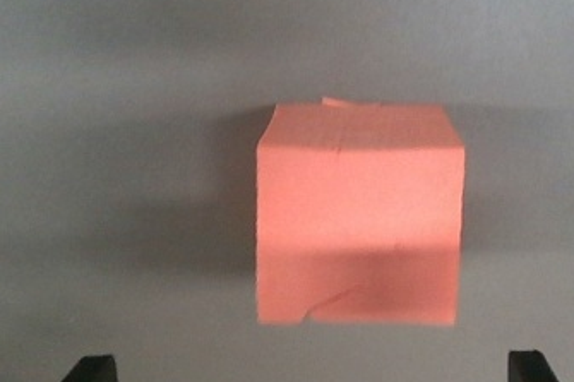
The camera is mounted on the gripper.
Straight-line range from the fingertips to the orange block at column 360, row 184: 53 millimeters.
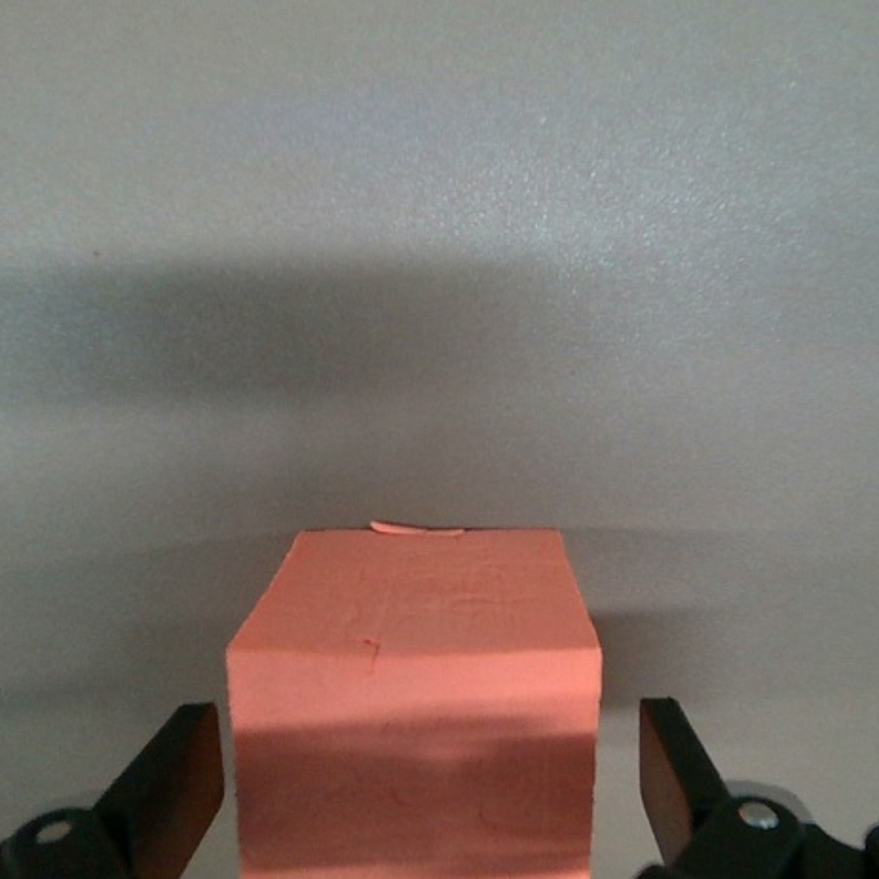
Straight-line range from the fingertips to the orange block at column 414, row 673: 54 millimeters.
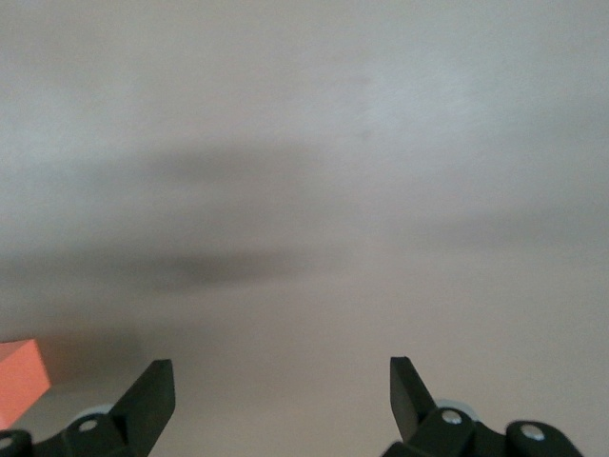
Straight-line range from the fingertips to the orange block at column 24, row 378: 361 millimeters.
